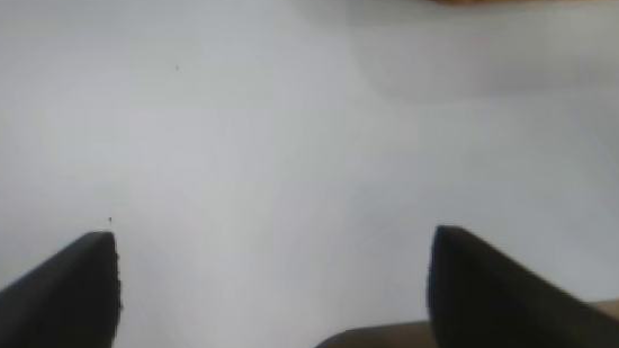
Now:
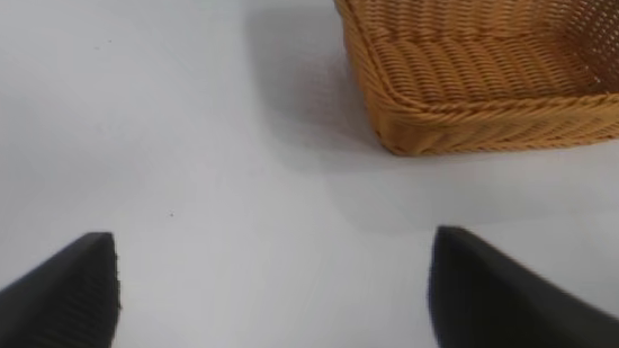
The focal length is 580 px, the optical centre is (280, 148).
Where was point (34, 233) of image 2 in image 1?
[20, 90]
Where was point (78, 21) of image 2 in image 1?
out of view
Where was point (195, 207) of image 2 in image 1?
[202, 63]
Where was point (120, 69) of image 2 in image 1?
out of view
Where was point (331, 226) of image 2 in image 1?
[357, 88]
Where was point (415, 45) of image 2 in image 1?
out of view
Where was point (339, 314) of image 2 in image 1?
[360, 189]
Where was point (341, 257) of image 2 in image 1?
[366, 124]
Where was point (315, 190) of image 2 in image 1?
[341, 44]
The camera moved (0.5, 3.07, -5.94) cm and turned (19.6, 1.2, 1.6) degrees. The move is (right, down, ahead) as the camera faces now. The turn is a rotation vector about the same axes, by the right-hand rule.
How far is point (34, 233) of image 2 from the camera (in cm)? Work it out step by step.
Match in image 1: (20, 90)
Lens distortion: small
Without the rotation = (20, 90) rotated by (-19.6, -1.2, -1.6) degrees = (-1, 300)
Shift in y = 300 - 233 = 67 px
Pixels from centre = 300 - 148 = 152 px
Depth = (focal length * move down - pixels from centre * move ahead) / shift = (580 * 3.07 - 152 * (-5.94)) / 67 = (1780.6 - (-902.88)) / 67 = 2683.48 / 67 = 40.1 cm
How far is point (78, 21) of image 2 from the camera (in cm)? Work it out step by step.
Match in image 1: out of view, so can't triangulate
Estimated depth: about 53.3 cm
